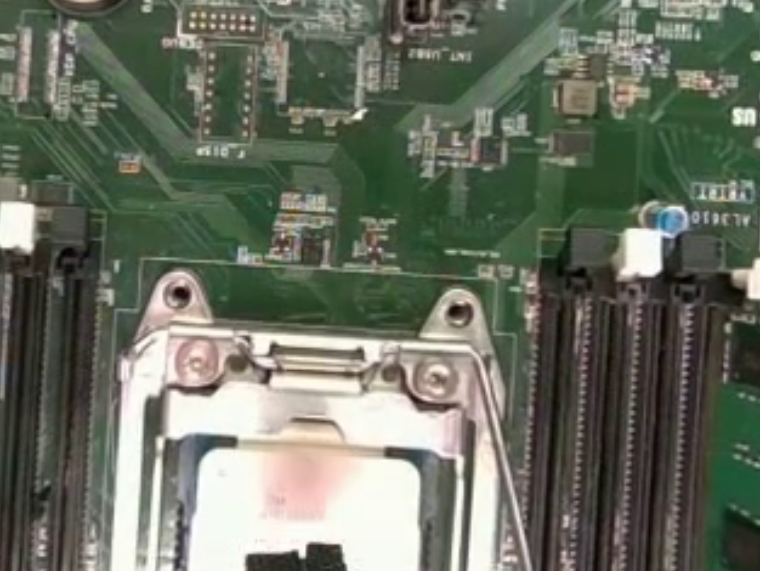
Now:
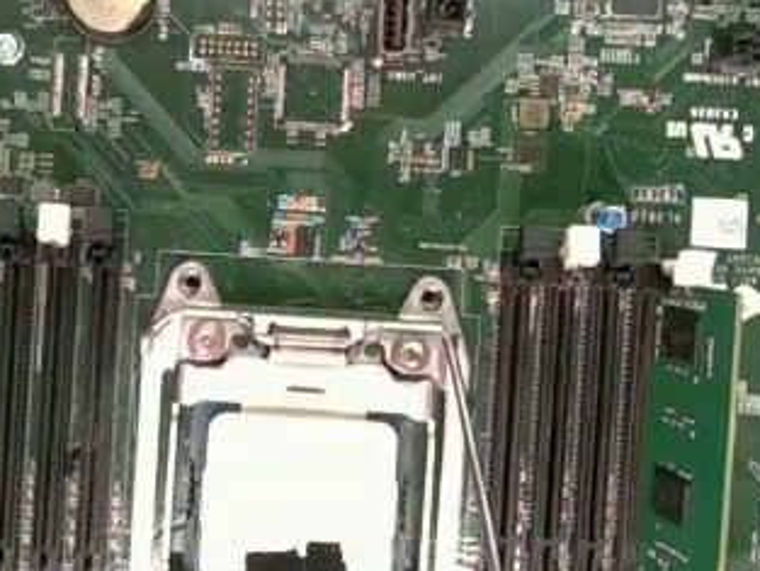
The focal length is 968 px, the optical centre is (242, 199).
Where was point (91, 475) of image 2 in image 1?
[62, 519]
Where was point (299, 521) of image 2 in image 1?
out of view
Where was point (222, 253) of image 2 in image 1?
[215, 261]
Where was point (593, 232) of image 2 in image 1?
[653, 236]
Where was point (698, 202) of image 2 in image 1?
out of view
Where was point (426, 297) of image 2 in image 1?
[452, 312]
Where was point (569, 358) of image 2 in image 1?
[620, 383]
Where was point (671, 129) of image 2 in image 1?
[738, 117]
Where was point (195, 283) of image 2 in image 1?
[184, 295]
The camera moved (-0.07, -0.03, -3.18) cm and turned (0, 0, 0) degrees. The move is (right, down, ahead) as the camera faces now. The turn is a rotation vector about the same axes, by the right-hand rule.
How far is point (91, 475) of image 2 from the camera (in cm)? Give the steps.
In image 1: (62, 519)
Lens distortion: small
With the camera's turn undone = (62, 519) rotated by (0, 0, 0) degrees = (62, 519)
Shift in y = 519 - 475 = 44 px
Pixels from centre = 519 - 199 = 320 px
Depth = (focal length × move down - pixels from centre × move ahead) / shift = (968 × (-0.03) - 320 × (-3.18)) / 44 = (-29.04 - (-1017.6)) / 44 = 988.56 / 44 = 22.5 cm
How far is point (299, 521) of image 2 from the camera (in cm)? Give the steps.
In image 1: out of view, so can't triangulate
Depth by eye ≈ 21.5 cm
